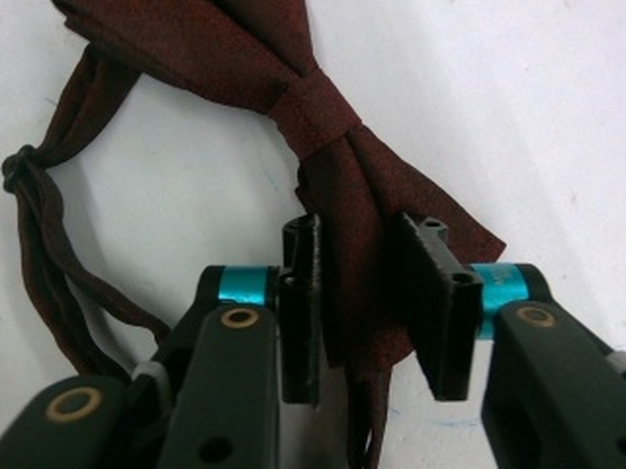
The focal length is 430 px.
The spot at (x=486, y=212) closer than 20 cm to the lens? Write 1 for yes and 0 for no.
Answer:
1
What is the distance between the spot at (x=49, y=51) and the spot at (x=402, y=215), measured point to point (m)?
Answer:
Just about 0.101 m.
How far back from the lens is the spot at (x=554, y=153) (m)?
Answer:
0.127 m.
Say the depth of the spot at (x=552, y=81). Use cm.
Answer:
It's 13.0 cm away.
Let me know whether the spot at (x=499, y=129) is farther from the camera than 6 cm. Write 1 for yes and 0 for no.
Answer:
1
